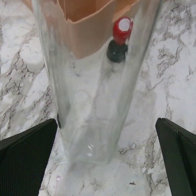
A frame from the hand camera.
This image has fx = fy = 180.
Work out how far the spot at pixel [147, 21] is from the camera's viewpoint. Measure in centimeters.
about 35 cm
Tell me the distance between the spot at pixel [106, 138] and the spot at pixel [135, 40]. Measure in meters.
about 0.19 m
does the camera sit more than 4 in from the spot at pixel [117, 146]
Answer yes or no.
yes
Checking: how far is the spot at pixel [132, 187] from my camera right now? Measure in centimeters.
about 25 cm
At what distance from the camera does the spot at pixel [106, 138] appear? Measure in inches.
about 11 in
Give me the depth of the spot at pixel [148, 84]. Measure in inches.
about 12 in
